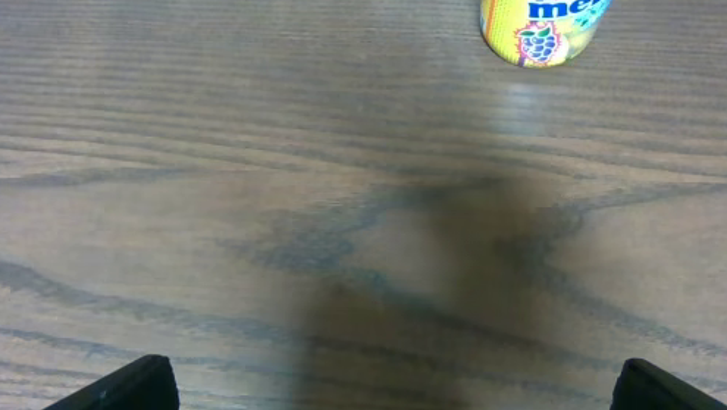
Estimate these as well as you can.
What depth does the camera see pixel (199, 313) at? 204 millimetres
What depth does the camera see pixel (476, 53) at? 237 millimetres
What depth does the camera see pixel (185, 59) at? 254 millimetres
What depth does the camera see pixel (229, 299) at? 205 millimetres
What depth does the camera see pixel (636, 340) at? 181 millimetres
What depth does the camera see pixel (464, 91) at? 230 millimetres
